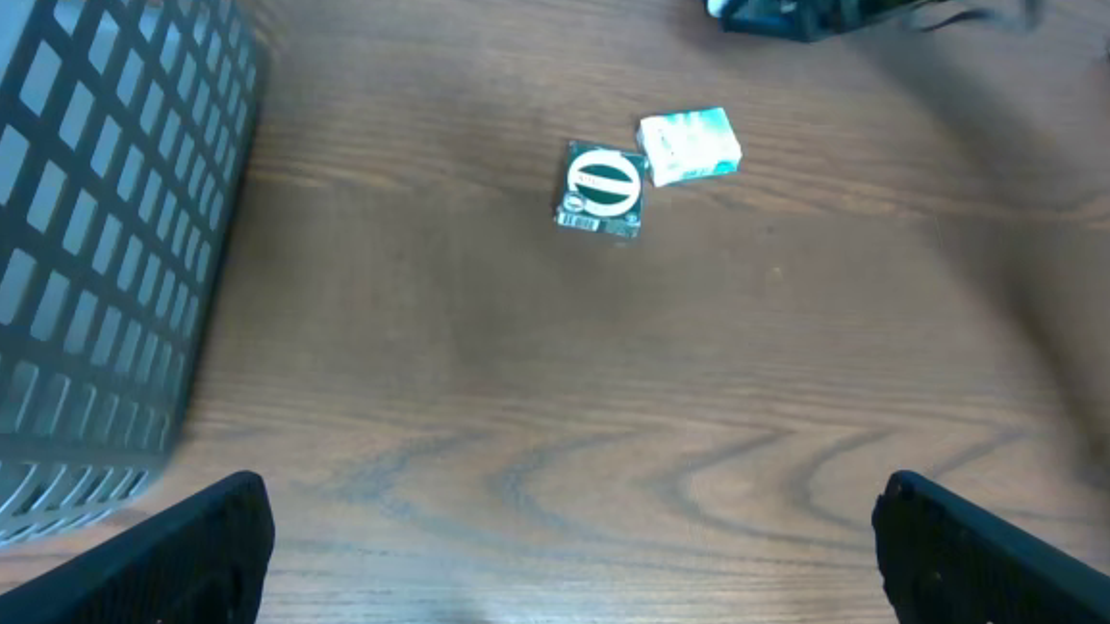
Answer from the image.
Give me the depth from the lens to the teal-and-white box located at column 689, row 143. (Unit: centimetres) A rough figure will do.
49
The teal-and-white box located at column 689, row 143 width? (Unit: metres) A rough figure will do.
0.07
